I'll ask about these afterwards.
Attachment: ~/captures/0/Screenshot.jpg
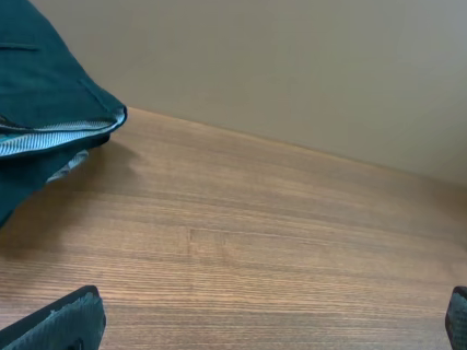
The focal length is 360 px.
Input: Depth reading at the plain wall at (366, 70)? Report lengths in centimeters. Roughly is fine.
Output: 60 cm.
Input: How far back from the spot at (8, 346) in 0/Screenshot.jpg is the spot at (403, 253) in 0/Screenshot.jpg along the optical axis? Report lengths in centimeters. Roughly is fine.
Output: 40 cm.
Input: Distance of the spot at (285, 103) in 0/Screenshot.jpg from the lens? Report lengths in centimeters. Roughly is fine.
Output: 62 cm.
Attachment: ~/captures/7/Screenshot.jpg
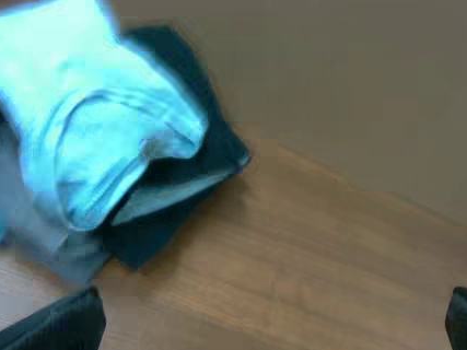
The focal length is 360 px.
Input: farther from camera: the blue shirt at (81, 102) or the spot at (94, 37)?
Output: The spot at (94, 37).
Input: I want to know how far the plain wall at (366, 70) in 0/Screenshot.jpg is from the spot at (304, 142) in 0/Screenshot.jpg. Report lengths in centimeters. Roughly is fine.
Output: 17 cm.
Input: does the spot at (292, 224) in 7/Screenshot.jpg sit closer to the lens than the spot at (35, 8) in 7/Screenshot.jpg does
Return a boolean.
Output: False
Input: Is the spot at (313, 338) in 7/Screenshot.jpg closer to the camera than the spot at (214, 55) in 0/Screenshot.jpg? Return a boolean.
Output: True
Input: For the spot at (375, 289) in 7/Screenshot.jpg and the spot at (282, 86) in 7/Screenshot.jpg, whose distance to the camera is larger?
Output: The spot at (282, 86) in 7/Screenshot.jpg.
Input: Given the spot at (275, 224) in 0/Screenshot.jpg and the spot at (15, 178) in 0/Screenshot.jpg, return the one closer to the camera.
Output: The spot at (15, 178) in 0/Screenshot.jpg.
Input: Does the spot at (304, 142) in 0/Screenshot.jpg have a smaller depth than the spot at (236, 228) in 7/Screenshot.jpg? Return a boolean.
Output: False
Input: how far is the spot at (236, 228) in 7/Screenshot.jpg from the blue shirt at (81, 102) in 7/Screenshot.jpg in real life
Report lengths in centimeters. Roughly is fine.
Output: 25 cm.
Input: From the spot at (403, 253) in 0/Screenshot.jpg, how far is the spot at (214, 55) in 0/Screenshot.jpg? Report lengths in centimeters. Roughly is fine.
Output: 41 cm.
